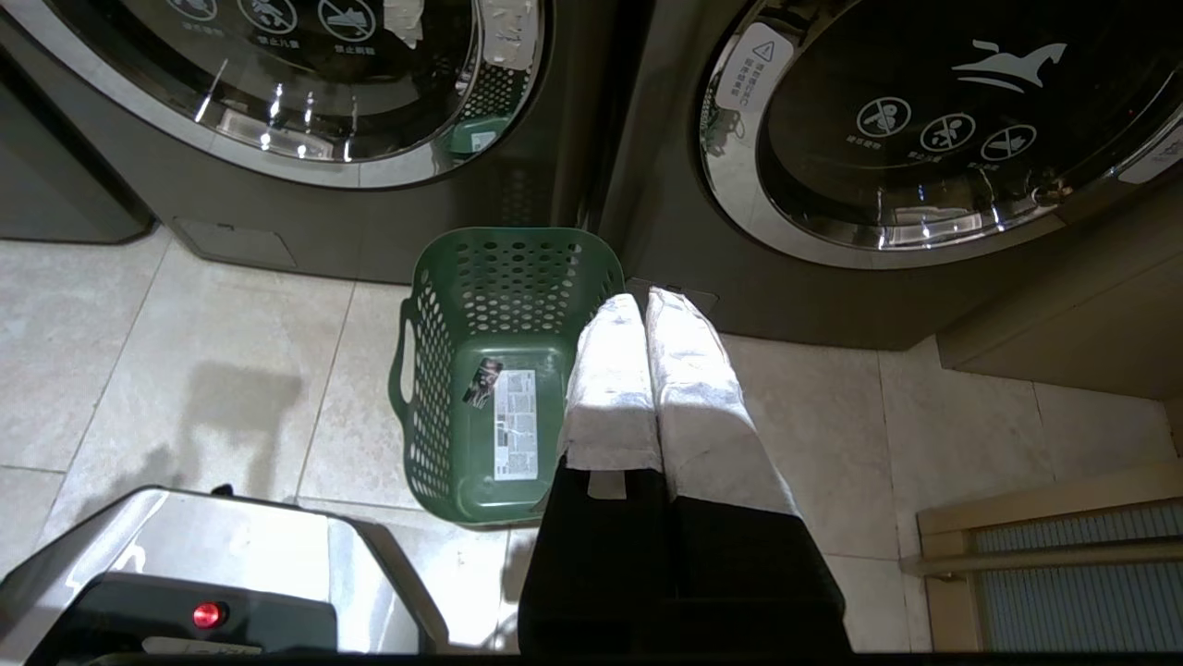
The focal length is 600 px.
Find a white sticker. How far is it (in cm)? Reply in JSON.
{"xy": [516, 423], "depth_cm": 102.5}
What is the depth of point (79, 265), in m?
1.031
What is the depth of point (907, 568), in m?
1.007
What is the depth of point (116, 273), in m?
1.036
